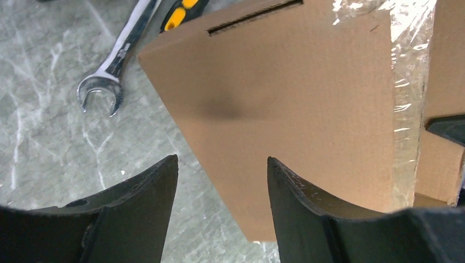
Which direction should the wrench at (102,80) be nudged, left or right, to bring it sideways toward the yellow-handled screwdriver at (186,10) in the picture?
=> right
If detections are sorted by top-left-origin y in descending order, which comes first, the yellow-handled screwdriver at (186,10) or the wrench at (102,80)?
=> the wrench
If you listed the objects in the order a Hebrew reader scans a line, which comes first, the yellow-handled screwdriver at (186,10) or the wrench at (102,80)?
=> the yellow-handled screwdriver
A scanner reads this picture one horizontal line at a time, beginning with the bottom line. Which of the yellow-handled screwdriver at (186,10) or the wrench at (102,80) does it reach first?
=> the wrench
